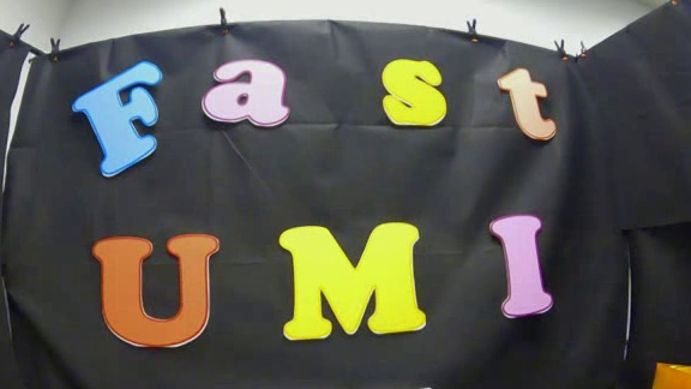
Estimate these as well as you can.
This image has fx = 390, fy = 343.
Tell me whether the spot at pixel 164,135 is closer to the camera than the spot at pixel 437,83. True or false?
true
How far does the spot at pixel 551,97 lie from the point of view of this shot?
~1064mm
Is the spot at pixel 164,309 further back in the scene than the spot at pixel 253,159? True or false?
false
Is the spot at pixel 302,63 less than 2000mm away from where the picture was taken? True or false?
true
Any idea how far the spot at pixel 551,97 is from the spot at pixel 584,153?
~222mm
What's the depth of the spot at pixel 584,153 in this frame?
~986mm
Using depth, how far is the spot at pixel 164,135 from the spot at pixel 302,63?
~417mm
